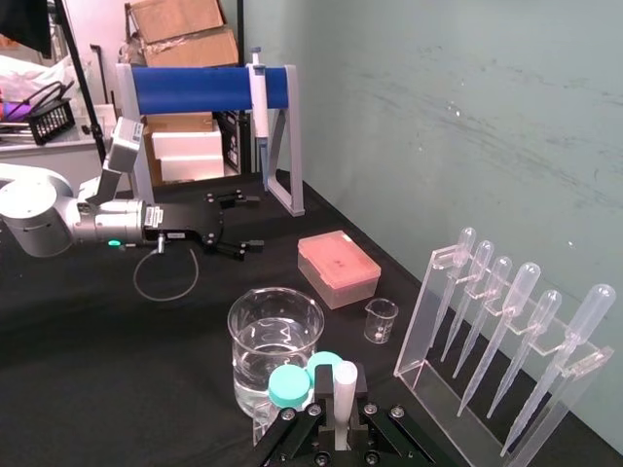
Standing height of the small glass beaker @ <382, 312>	1.9 inches
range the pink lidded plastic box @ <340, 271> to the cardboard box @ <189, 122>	57.6 inches
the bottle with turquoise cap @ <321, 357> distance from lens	13.3 inches
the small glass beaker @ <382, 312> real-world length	2.3 inches
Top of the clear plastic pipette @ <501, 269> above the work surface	8.6 inches
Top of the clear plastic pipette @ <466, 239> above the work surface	8.6 inches
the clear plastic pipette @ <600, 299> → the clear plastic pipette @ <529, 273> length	1.9 inches
